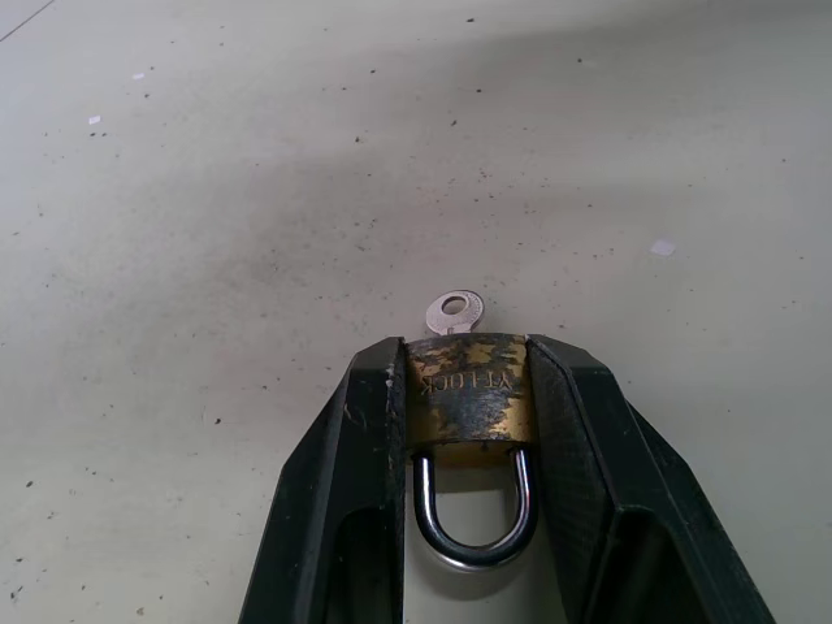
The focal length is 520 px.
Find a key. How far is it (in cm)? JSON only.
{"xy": [456, 313], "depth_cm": 11.1}
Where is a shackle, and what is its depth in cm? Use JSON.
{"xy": [472, 515], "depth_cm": 8.9}
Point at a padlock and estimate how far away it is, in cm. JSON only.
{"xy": [469, 404], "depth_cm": 8.9}
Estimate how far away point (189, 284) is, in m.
0.13
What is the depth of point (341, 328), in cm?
11.8
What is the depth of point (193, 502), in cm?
9.8
